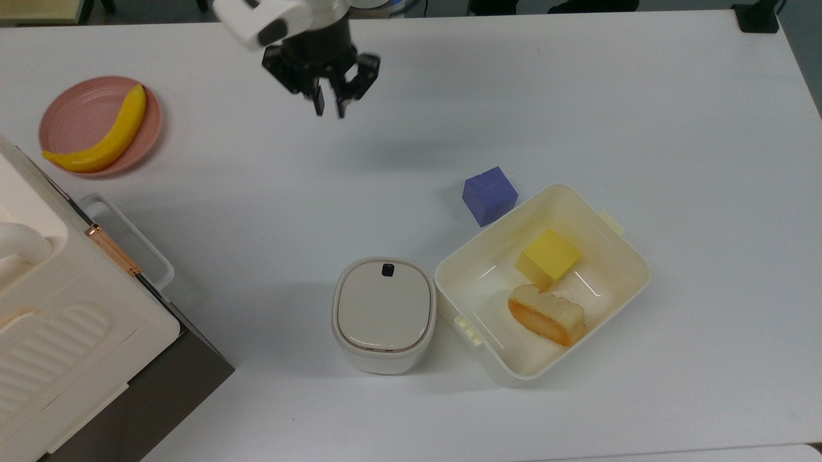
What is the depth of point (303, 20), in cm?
52.8
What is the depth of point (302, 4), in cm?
51.2
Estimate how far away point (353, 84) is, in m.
0.679
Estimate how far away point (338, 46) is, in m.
0.588
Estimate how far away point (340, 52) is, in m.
0.597
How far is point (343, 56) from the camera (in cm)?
61.9
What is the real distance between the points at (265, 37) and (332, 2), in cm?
7.0
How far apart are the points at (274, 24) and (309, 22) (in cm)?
3.4
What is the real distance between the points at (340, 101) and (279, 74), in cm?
8.0
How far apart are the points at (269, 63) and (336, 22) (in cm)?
11.6
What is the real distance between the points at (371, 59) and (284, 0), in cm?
14.8
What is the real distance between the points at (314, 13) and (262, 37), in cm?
5.3
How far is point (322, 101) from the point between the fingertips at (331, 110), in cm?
1.7
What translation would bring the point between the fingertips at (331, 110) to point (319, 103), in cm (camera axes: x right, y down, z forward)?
-1.2, -0.5, -1.8
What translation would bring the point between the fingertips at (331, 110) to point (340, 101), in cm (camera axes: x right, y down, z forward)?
1.6, -0.4, -3.1
